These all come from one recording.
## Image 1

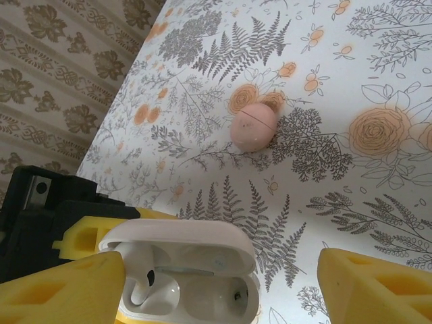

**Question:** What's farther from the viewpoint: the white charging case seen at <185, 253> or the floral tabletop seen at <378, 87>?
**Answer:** Looks like the floral tabletop.

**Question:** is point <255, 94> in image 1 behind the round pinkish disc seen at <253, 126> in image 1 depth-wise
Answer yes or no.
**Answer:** yes

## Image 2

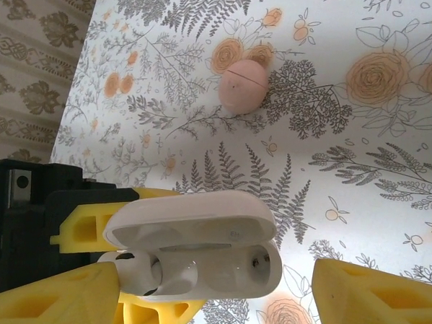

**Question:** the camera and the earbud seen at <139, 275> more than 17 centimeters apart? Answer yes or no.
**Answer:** no

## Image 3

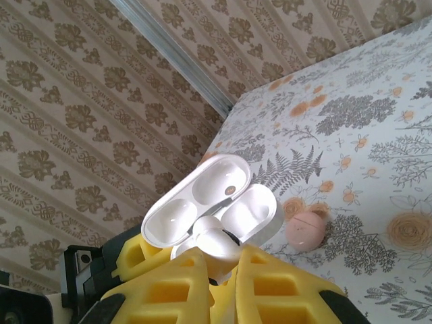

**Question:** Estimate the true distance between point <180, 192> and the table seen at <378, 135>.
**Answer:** About 33.0 centimeters apart.

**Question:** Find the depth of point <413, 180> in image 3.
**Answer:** That's 27.8 centimeters.

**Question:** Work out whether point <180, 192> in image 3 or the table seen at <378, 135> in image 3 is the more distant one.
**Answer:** It would be the table seen at <378, 135> in image 3.

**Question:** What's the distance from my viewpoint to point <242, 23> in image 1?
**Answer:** That's 35.6 centimeters.

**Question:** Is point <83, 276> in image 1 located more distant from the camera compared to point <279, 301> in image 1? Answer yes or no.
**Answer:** no

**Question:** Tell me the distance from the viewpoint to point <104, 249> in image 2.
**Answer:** Roughly 12.0 centimeters.

